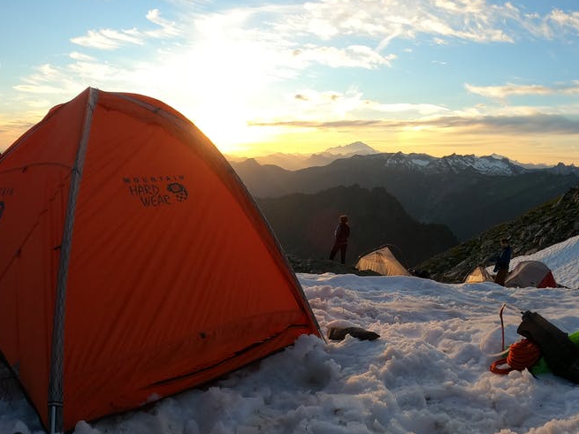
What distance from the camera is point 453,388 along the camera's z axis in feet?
19.3

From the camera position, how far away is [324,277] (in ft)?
40.7

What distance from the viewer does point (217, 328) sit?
6.27 m

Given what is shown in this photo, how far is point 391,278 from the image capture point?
12.2m

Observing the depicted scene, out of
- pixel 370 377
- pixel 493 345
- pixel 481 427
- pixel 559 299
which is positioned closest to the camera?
pixel 481 427

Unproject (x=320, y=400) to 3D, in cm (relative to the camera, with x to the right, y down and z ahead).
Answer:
(33, 191, 555)

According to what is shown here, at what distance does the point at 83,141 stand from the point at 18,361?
2519 mm

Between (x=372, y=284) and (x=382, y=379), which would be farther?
(x=372, y=284)

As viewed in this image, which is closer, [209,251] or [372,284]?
[209,251]

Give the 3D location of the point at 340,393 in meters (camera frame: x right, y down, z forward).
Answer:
(0.56, 1.92, 5.79)

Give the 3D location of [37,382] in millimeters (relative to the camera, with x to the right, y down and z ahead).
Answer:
(-2413, 1586, 5213)

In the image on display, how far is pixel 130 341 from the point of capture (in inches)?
222

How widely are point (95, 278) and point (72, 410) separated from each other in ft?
4.32

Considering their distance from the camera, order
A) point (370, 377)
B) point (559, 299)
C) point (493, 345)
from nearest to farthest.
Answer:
point (370, 377) < point (493, 345) < point (559, 299)

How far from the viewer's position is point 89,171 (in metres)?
6.23

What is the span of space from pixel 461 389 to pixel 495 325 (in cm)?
274

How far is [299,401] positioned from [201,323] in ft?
4.68

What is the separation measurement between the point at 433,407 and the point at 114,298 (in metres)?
3.57

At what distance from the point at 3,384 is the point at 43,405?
1.12m

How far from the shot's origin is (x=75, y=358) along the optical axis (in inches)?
208

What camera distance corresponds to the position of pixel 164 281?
20.0 ft

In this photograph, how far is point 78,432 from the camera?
4.86m

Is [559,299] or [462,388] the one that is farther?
[559,299]
